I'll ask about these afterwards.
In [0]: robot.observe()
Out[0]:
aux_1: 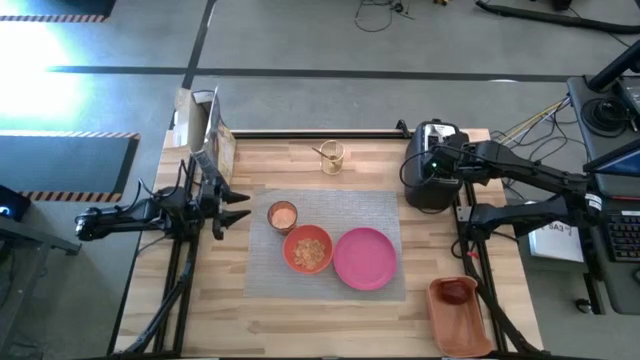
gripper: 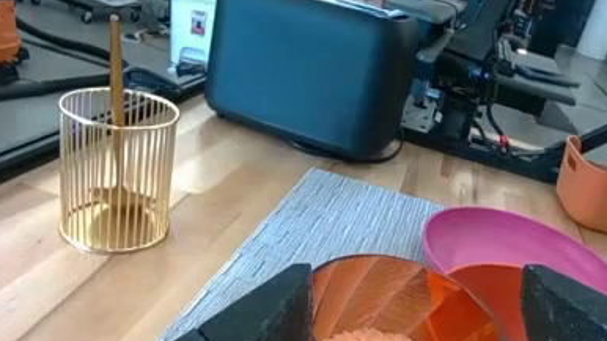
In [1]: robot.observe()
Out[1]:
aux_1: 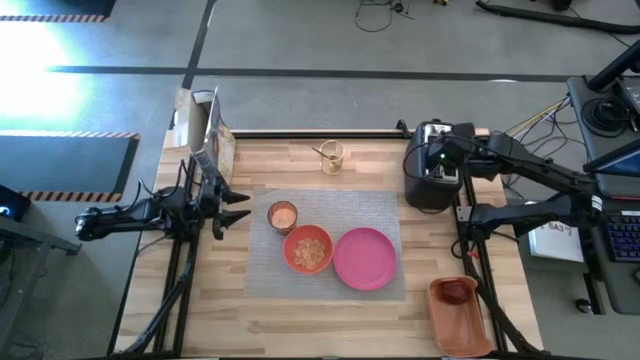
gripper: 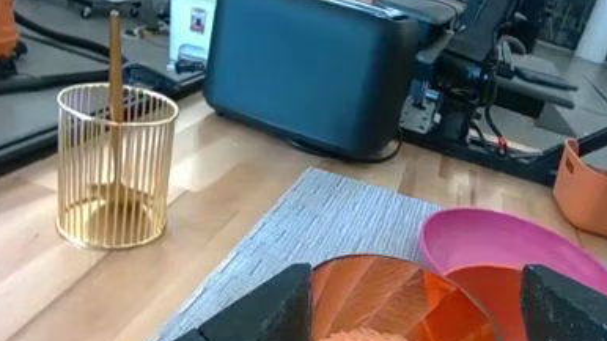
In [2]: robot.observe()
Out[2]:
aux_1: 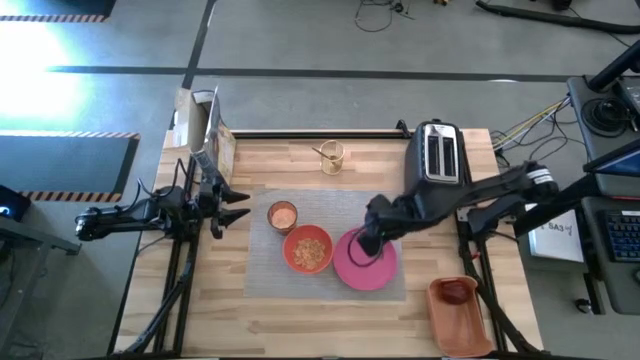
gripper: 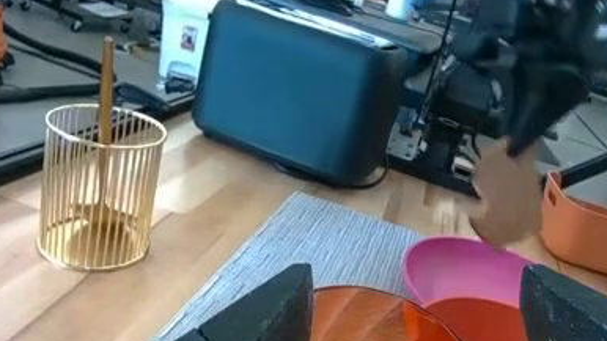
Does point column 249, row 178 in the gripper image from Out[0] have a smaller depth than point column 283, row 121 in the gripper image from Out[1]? yes
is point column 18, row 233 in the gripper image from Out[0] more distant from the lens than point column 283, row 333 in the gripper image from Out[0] yes
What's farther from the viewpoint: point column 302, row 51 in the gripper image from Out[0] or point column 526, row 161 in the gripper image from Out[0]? point column 526, row 161 in the gripper image from Out[0]
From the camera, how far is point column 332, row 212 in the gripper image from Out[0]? 51.0 cm
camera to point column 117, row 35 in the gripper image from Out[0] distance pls 30.3 cm
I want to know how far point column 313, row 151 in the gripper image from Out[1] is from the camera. 64.3 cm
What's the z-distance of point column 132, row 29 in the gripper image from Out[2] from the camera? 442.0 cm
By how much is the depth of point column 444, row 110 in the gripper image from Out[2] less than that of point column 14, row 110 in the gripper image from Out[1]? 189.5 cm
